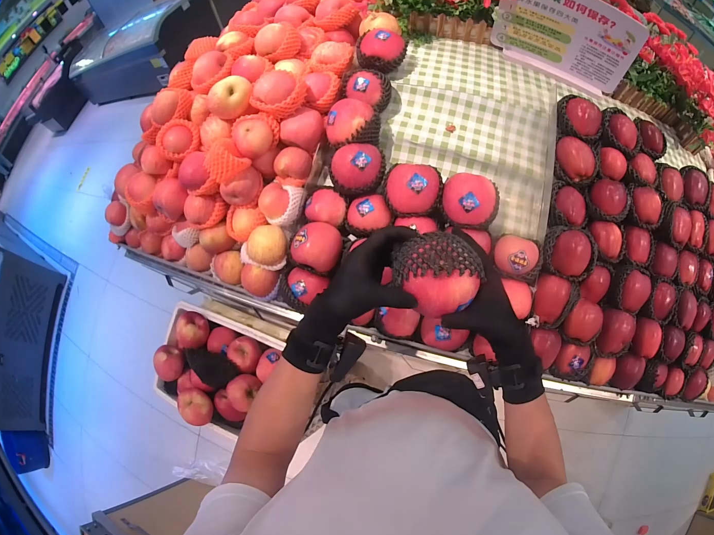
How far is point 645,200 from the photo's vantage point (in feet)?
1.463

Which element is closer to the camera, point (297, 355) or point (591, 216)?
point (297, 355)

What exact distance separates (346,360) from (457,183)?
350 millimetres

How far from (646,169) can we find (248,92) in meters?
0.856

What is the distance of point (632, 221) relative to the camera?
474mm

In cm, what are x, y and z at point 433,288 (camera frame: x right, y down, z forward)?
(8.4, 2.3, 34.0)

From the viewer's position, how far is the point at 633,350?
0.478 m

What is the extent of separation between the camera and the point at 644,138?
451 mm

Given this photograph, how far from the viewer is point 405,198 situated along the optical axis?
0.541m

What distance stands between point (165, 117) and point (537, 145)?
818mm

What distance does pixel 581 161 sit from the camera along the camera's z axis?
1.587ft

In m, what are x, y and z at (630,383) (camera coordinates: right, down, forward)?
(0.620, 0.259, 0.483)

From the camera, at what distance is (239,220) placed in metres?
0.636

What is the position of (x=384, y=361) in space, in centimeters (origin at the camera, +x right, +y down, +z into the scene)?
(13.2, 47.0, 153.0)

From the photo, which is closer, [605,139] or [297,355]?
[297,355]

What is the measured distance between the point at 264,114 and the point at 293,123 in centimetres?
6.0

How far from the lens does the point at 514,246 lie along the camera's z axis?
0.521m

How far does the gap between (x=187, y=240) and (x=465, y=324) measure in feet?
2.055

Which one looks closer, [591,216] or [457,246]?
[457,246]

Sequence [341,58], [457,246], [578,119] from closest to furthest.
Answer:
[457,246], [578,119], [341,58]

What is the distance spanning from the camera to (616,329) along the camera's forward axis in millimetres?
479

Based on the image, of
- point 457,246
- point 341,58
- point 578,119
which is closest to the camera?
point 457,246

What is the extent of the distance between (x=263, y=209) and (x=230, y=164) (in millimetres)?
118
